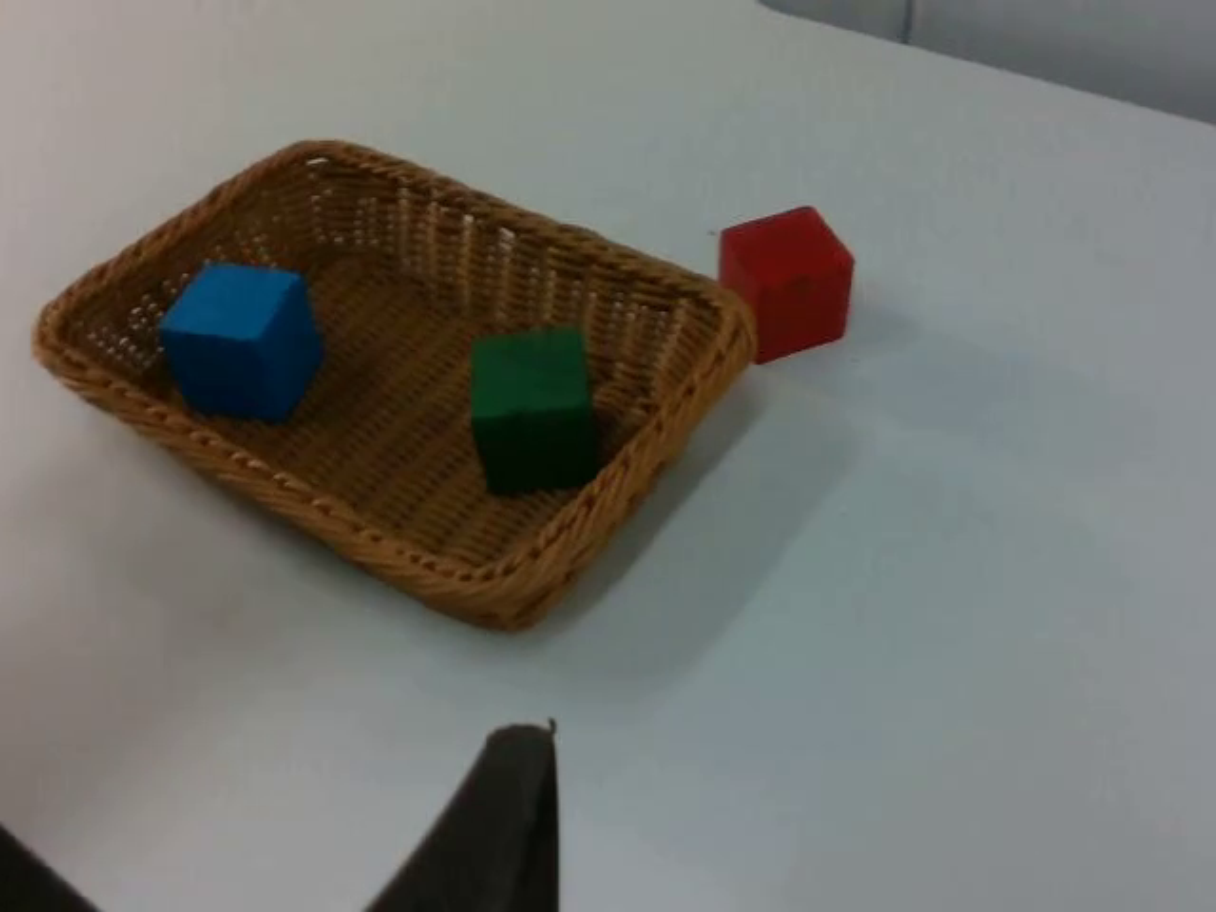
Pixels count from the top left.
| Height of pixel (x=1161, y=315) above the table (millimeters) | 0 |
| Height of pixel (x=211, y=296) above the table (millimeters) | 61 |
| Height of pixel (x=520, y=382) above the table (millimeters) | 63 |
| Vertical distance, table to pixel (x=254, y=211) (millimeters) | 51 |
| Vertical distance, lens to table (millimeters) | 388 |
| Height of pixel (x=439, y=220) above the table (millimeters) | 51 |
